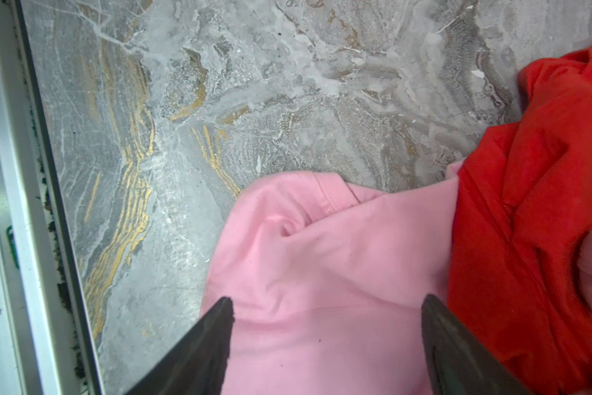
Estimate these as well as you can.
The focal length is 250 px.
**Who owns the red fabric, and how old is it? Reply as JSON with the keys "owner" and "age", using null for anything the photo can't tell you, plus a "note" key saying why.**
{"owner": null, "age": null, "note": "The photo can't show who owns the fabric or how old it is."}

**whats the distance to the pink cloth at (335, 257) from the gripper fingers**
2.8 inches.

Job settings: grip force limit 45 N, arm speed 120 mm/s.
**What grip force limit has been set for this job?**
The grip force limit is set to 45 N.

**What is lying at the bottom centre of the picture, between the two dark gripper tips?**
It is a piece of soft pink cloth.

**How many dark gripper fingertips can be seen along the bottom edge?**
Two fingertips.

